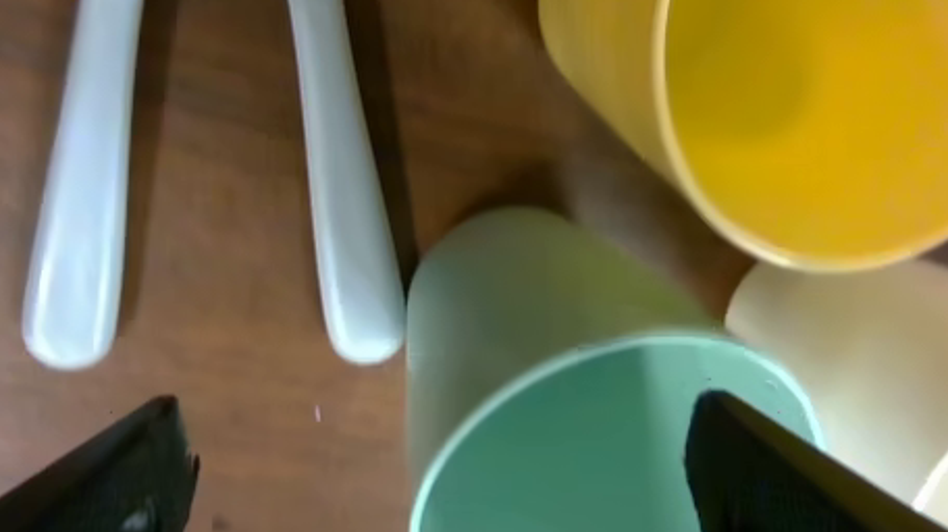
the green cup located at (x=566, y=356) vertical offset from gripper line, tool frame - 0.3 cm up
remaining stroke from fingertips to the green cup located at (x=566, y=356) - 1.2 cm
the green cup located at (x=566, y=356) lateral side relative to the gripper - Right
